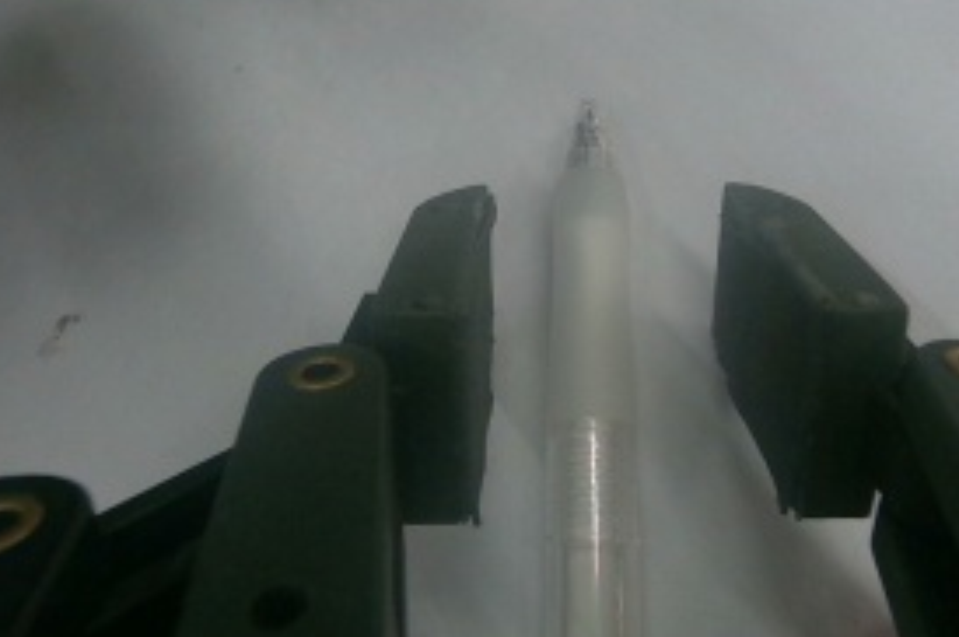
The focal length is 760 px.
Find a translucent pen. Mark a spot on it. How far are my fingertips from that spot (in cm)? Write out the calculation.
Where the fingertips would meet: pixel (612, 299), depth ≈ 11.2 cm
Translucent pen: pixel (593, 327), depth ≈ 10.6 cm
Ahead = object depth − fingertip depth = 10.6 − 11.2 = -0.6 cm
Right of the fingertips ≈ -0.3 cm
Down from the fingertips ≈ 0.4 cm
Straight-line distance = √(ahead² + right² + down²) = √((-0.6)² + (-0.3)² + 0.4²) = 0.8 cm
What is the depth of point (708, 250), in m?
0.116
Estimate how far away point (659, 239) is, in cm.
11.7
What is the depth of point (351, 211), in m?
0.125
